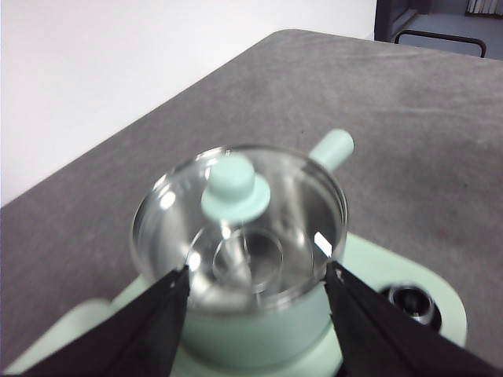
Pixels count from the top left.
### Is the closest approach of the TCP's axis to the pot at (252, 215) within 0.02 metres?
no

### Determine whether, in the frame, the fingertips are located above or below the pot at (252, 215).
below

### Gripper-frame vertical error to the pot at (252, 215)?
3.0 centimetres down

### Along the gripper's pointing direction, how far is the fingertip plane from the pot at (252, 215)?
about 11.4 centimetres

